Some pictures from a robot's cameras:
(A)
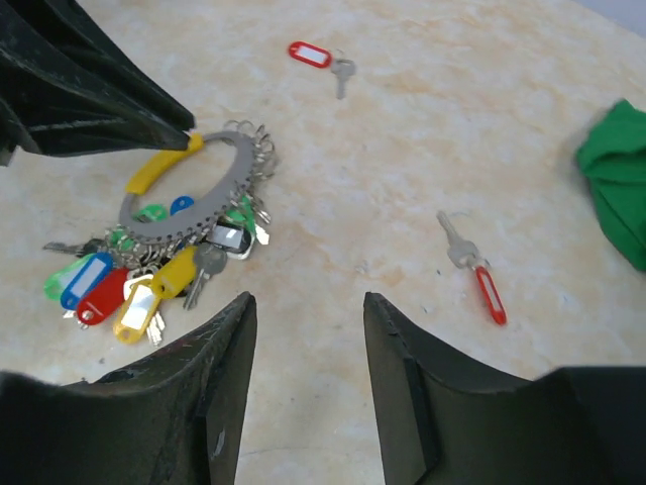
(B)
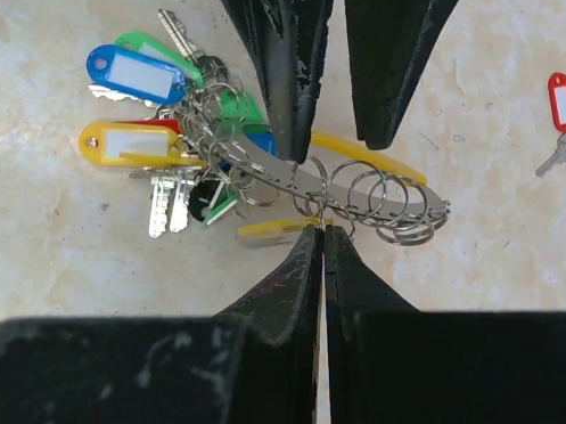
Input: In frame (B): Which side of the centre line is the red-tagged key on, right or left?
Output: Right
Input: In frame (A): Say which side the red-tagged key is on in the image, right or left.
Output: Left
